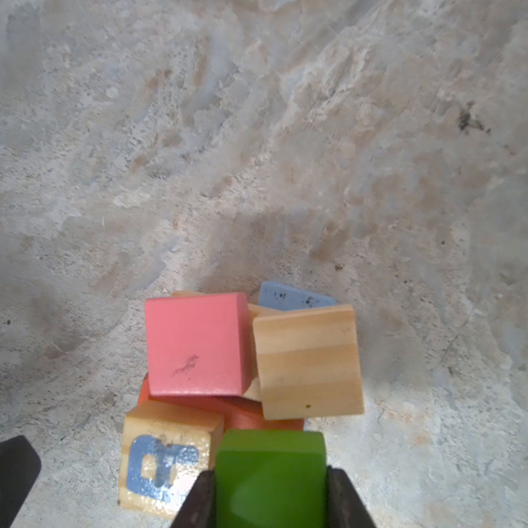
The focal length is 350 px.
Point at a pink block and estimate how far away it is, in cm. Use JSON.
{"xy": [198, 329], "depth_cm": 10.7}
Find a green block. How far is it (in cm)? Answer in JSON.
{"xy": [270, 468], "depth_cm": 8.6}
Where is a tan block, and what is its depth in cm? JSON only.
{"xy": [249, 393], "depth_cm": 10.9}
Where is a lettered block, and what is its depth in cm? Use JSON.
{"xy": [170, 441], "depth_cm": 11.0}
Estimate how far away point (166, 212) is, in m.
0.154
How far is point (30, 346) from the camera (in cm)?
16.7
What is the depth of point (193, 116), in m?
0.150
